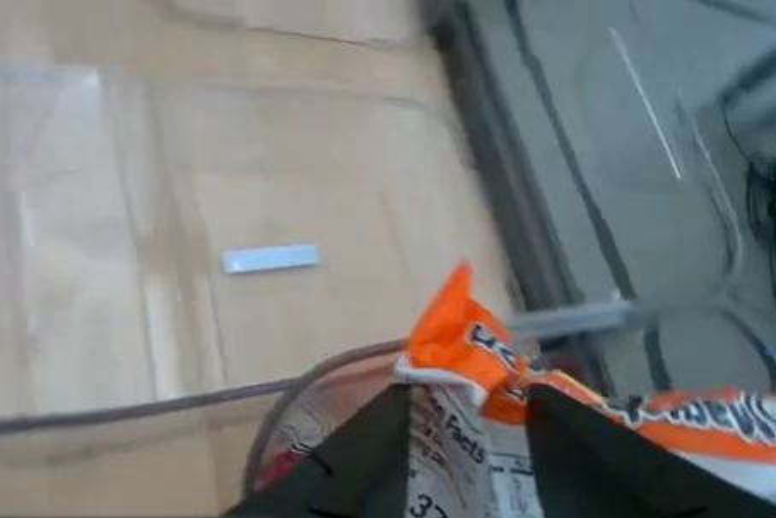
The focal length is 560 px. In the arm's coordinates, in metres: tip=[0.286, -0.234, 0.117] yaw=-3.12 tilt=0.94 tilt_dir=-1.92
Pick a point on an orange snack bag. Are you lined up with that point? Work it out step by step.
Orange snack bag: at (462, 482)
Where the gripper would land if it went straight down: (465, 406)
Offset right in the picture: about 0.002 m
Offset up in the picture: about -0.014 m
Picture right, in the arm's axes = (cos(yaw), sin(yaw)) = (cos(-3.12), sin(-3.12)) = (-1.000, -0.022)
Picture up, in the arm's axes = (-sin(yaw), cos(yaw)) = (0.022, -1.000)
Move = offset right * picture right + offset up * picture up = 0.002 * (-1.000, -0.022) + (-0.014) * (0.022, -1.000) = (-0.002, 0.014) m
New position = tip + move = (0.286, -0.234) + (-0.002, 0.014) = (0.284, -0.220) m
Distance to move = sqrt((-0.002)^2 + 0.014^2) = 0.014 m
Lined up (within 0.02 m)? 0.014 < 0.02, so yes
